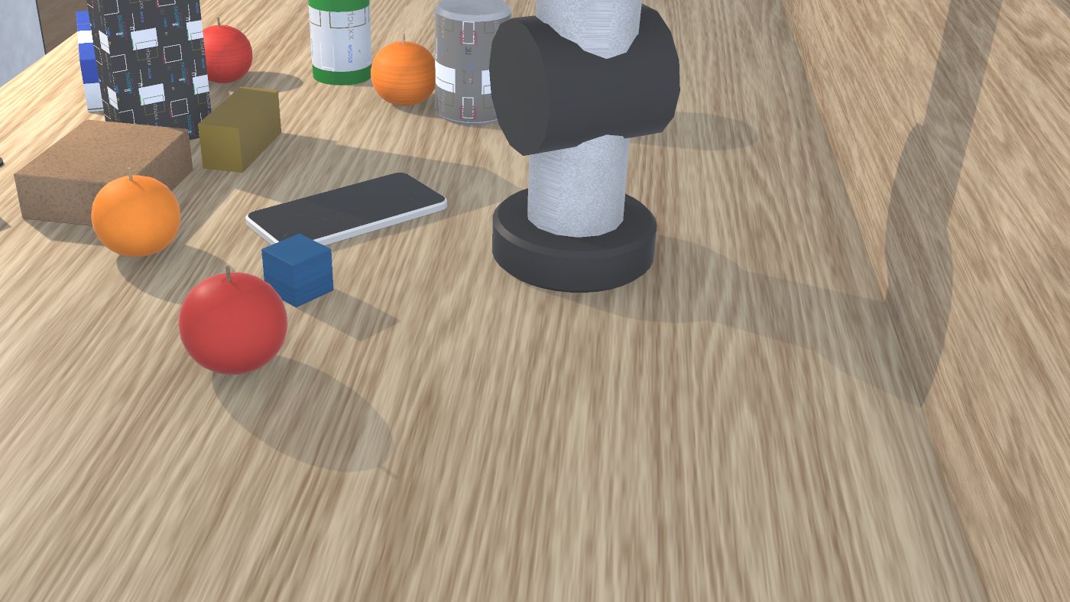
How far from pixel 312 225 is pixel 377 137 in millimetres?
209

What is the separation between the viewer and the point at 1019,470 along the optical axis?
589 mm

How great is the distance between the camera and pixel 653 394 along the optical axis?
77.5cm

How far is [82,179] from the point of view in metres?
0.936

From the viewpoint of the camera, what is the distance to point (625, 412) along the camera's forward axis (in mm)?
756

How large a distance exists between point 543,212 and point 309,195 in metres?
0.223

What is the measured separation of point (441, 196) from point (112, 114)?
0.318 metres

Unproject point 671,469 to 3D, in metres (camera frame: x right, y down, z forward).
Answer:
(0.081, 0.100, 0.708)

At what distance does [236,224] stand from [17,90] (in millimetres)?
402

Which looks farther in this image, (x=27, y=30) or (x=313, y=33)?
(x=27, y=30)

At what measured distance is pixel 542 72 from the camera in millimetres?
806

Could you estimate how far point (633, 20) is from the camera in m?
0.821

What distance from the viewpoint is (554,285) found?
34.74 inches

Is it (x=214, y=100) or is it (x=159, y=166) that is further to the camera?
(x=214, y=100)

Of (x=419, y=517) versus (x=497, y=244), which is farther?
(x=497, y=244)

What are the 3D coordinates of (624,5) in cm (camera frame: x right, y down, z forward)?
(6.0, -20.1, 80.7)

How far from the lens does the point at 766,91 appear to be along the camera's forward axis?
128.1cm
